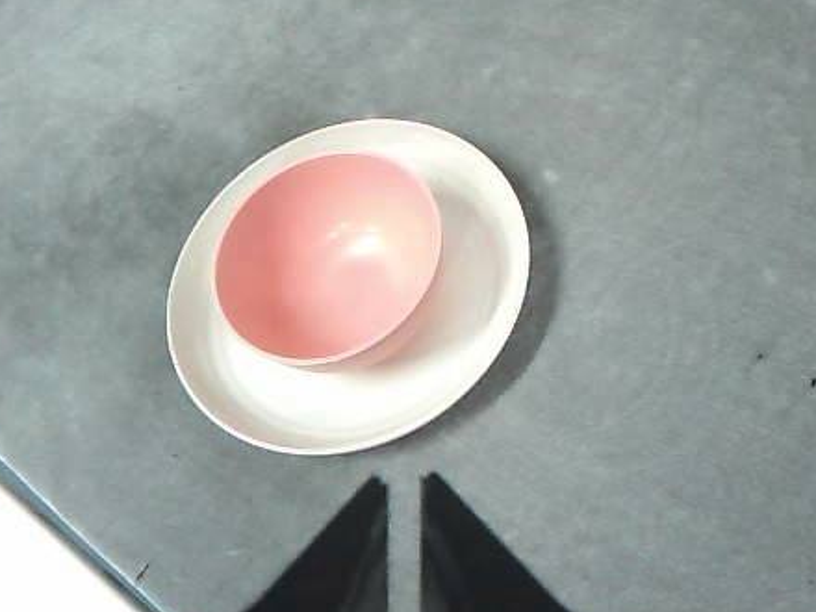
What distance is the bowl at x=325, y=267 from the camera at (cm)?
about 46.7 cm

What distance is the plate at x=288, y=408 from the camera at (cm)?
about 44.0 cm

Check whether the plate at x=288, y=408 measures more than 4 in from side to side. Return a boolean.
true

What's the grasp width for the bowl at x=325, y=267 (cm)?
about 10.8 cm

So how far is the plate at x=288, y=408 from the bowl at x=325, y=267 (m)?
about 0.082 m

